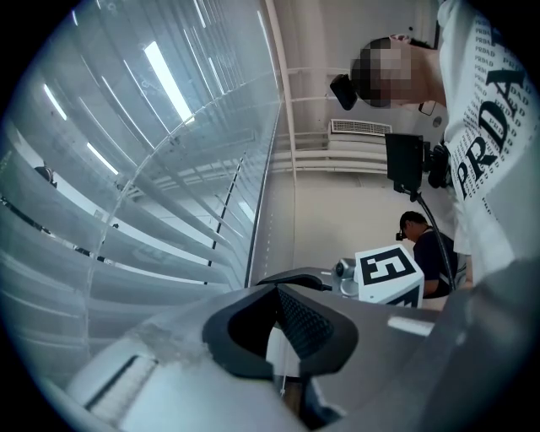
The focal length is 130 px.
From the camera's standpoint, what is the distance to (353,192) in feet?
5.14

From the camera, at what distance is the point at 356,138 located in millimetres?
1161

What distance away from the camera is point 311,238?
142.8cm

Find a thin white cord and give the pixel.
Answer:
[283,375]

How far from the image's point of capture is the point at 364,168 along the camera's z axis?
4.390 ft

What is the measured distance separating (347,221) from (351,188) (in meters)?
0.51

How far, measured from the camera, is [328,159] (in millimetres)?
1335

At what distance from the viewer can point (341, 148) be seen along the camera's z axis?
1250 mm

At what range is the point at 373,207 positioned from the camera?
1.44 meters

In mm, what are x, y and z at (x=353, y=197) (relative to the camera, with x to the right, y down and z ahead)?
(1111, -228, 1537)

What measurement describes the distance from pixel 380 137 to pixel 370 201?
2.761ft

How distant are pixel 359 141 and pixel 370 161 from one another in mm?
336

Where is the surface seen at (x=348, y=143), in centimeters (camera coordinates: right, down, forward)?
(86.2, -80.0, 120.2)

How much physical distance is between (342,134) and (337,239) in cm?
117.4

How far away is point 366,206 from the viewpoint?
1.47 meters
